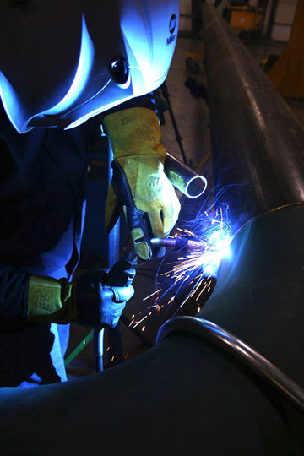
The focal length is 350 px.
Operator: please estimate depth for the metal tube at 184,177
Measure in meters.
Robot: 0.659 meters, roughly.
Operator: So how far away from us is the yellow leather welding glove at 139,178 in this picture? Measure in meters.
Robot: Roughly 0.670 meters.
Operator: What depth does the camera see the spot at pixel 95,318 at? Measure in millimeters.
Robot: Maybe 610 millimeters.
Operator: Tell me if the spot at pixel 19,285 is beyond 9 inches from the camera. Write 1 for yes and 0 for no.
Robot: 1
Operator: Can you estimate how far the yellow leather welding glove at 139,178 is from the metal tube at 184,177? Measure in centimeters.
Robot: roughly 8.6 centimeters
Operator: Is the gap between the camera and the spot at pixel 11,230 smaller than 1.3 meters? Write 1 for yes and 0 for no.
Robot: 1
